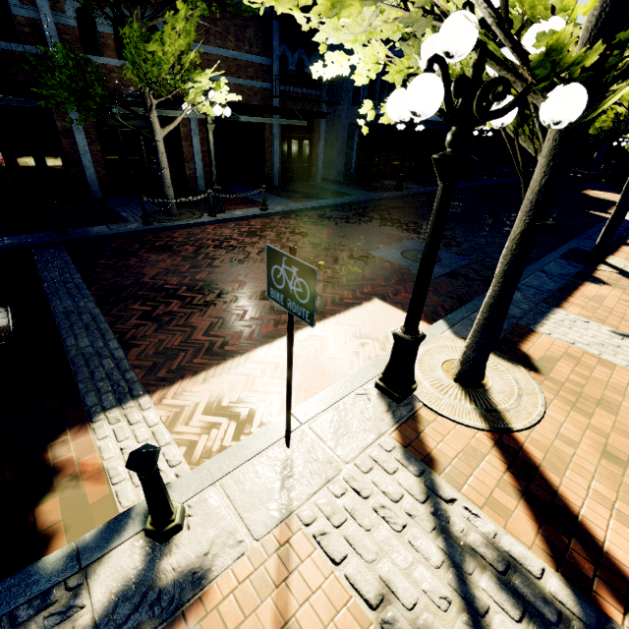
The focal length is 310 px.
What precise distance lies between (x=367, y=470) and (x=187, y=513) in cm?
160

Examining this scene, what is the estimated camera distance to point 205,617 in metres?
2.06

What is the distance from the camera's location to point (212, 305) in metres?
5.71

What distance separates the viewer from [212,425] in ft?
11.4

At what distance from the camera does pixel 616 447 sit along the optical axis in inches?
134

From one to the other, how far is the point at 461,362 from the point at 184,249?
22.8 feet

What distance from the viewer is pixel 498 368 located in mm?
4402

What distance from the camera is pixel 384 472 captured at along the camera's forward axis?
297 centimetres

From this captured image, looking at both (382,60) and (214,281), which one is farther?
(214,281)

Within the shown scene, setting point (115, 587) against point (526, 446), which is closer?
point (115, 587)

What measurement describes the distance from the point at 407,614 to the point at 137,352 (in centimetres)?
419

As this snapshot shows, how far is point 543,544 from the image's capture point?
2545 mm

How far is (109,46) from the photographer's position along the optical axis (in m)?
10.2

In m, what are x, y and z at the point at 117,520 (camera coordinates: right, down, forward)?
(-1.55, 1.62, 2.47)

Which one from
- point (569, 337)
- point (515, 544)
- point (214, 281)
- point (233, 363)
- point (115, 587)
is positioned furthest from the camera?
point (214, 281)

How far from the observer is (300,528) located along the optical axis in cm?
254

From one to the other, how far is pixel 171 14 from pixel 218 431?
905 cm

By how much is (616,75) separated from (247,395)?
4273mm

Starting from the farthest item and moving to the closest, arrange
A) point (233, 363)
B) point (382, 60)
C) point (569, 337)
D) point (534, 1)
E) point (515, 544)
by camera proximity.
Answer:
point (569, 337) → point (233, 363) → point (382, 60) → point (515, 544) → point (534, 1)

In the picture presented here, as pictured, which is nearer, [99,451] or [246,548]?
[246,548]

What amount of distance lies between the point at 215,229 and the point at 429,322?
702cm

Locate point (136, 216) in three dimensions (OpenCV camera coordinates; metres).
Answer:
(-5.55, -3.04, 9.78)

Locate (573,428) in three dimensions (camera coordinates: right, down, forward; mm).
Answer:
(2969, 1301, 3605)
